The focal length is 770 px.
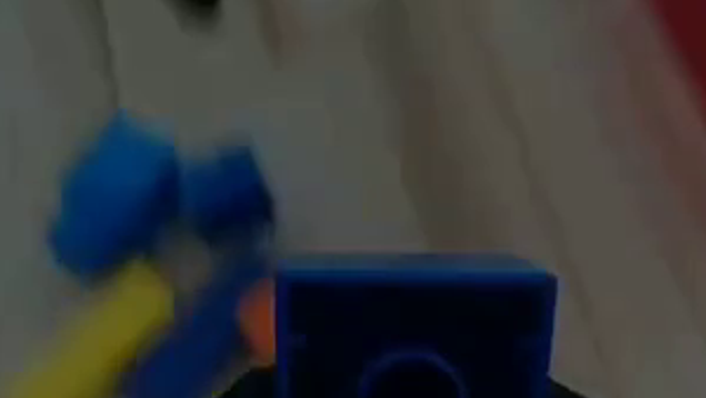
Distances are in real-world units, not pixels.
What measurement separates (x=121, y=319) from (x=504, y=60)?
0.20 meters

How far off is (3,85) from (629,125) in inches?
11.10

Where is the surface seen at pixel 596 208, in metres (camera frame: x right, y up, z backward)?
(0.096, -0.004, -0.306)

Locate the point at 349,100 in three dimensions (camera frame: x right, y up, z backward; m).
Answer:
(-0.002, 0.042, -0.340)

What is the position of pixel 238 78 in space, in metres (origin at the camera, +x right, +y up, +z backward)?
(-0.052, 0.053, -0.350)

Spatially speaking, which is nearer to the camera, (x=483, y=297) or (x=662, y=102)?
(x=483, y=297)

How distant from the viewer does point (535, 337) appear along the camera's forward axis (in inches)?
3.22

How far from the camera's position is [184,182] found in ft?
0.97

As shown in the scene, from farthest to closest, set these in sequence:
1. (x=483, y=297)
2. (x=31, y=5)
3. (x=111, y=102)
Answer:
(x=31, y=5)
(x=111, y=102)
(x=483, y=297)

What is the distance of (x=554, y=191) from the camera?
31.1 cm

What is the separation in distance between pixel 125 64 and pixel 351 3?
10.9cm

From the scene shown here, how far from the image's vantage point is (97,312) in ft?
0.94

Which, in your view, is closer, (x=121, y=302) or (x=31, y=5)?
(x=121, y=302)

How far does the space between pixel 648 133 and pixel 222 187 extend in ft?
0.57

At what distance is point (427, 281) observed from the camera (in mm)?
83

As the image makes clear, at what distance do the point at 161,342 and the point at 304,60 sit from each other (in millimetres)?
145

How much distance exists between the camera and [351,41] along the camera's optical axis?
0.35m

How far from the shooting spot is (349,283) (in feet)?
0.27

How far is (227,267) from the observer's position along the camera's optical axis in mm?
290

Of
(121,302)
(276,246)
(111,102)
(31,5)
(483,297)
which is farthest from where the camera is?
(31,5)

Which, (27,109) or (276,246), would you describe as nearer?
(276,246)

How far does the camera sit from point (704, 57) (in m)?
0.33

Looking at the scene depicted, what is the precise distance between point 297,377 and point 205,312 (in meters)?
0.20
